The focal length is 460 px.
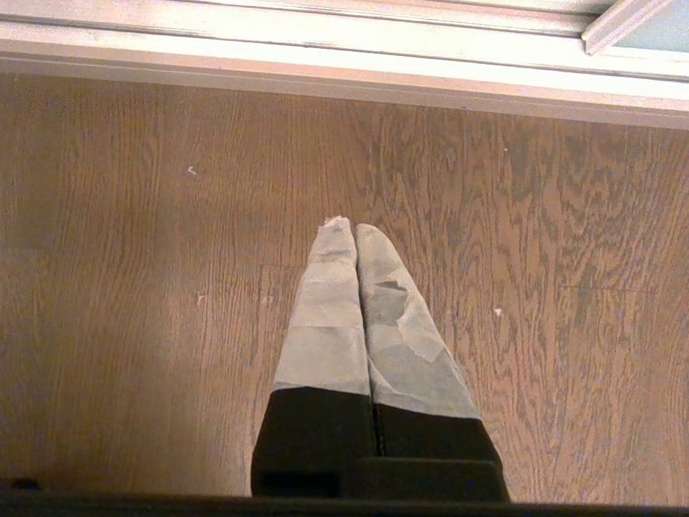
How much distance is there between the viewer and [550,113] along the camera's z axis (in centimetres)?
60.9

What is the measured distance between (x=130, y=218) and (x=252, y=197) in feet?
0.506

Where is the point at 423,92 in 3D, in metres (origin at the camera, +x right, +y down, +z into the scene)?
(0.093, -0.201, 0.570)

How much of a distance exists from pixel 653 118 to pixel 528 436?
1.436 ft

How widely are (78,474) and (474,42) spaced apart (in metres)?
0.698

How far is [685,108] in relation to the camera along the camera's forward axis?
1.924ft

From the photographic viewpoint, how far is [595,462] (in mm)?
624

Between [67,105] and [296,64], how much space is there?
29.7 cm

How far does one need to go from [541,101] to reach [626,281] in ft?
0.851

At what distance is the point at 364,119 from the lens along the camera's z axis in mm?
593

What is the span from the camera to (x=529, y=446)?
0.613 m

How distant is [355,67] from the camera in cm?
52.5

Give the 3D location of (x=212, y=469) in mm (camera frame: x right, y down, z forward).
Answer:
(-165, 262, 560)

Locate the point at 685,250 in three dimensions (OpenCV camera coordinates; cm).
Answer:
(44.7, -1.0, 64.1)

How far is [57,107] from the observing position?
0.551 metres

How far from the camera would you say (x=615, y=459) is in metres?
0.628

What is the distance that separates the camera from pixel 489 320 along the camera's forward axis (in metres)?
0.606

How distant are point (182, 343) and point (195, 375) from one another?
0.142 ft
